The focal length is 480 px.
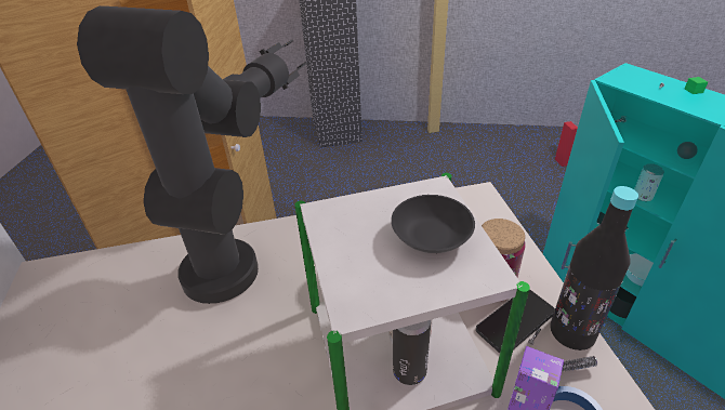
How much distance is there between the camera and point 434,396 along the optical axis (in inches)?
28.00

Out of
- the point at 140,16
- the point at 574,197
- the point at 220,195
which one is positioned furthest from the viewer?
the point at 574,197

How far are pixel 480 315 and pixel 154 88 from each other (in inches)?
24.76

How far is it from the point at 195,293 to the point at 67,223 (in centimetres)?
206.4

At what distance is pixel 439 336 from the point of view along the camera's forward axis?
788 mm

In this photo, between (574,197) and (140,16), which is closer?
(140,16)

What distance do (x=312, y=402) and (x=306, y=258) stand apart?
0.709 feet

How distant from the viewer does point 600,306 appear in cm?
70.2

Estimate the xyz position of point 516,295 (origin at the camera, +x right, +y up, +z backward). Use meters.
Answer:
(0.188, -0.111, -0.575)

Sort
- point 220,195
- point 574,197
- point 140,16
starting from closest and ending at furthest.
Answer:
point 140,16, point 220,195, point 574,197

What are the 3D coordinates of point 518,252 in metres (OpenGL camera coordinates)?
(0.262, -0.080, -0.785)

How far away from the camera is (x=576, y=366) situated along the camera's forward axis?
0.73 metres

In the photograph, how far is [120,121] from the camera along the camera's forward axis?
5.719ft

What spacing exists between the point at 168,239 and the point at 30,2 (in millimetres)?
952

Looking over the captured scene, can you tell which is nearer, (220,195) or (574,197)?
(220,195)

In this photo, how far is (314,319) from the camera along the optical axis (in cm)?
84.8

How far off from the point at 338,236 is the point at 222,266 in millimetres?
318

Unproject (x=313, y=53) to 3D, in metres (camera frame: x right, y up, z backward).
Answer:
(-0.270, 0.836, -2.607)

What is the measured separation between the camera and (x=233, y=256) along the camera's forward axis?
886mm

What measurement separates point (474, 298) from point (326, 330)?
0.33m

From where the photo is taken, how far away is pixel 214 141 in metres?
2.07

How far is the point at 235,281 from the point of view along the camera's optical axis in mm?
877
